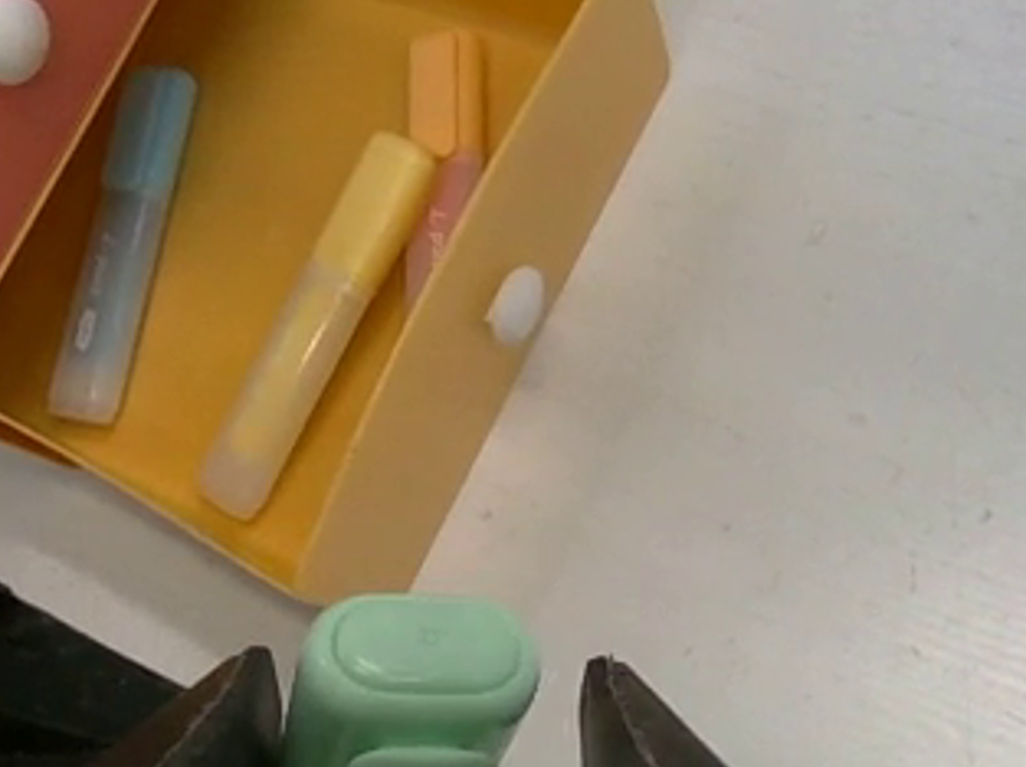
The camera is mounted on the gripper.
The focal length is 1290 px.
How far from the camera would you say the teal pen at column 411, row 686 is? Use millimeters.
121 mm.
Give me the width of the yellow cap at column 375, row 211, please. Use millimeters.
23 mm.
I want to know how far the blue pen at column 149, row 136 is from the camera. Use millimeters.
403 mm.
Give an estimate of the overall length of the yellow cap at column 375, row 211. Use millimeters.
43 mm.
